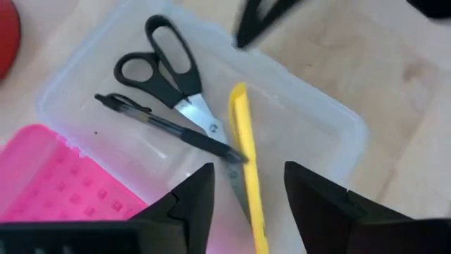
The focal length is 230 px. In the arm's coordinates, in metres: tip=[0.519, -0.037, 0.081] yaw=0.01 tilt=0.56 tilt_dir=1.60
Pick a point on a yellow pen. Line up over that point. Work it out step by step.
Yellow pen: pixel (246, 162)
Going straight down, the gripper lands at: (242, 172)
Error right in the image ≈ 0.003 m
Error up in the image ≈ 0.007 m
Image right, in the arm's axes = (cos(yaw), sin(yaw)) = (cos(0.01), sin(0.01)) = (1.000, 0.010)
Image up, in the arm's axes = (-sin(yaw), cos(yaw)) = (-0.010, 1.000)
Move = error right × image right + error up × image up = 0.003 × (1.000, 0.010) + 0.007 × (-0.010, 1.000) = (0.003, 0.007) m
New position = tip + move = (0.519, -0.037) + (0.003, 0.007) = (0.522, -0.030) m
Length of the move = √(0.003² + 0.007²) = 0.008 m
Lined up before moving (within 0.02 m)? 0.008 < 0.02, so yes
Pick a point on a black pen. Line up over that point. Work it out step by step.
Black pen: pixel (170, 130)
Going straight down, the gripper lands at: (242, 172)
Error right in the image ≈ -0.057 m
Error up in the image ≈ 0.034 m
Image right, in the arm's axes = (cos(yaw), sin(yaw)) = (cos(0.01), sin(0.01)) = (1.000, 0.010)
Image up, in the arm's axes = (-sin(yaw), cos(yaw)) = (-0.010, 1.000)
Move = error right × image right + error up × image up = -0.057 × (1.000, 0.010) + 0.034 × (-0.010, 1.000) = (-0.057, 0.033) m
New position = tip + move = (0.519, -0.037) + (-0.057, 0.033) = (0.462, -0.004) m
Length of the move = √((-0.057)² + 0.033²) = 0.066 m
Lined up before moving (within 0.02 m)? 0.066 ≥ 0.02, so no
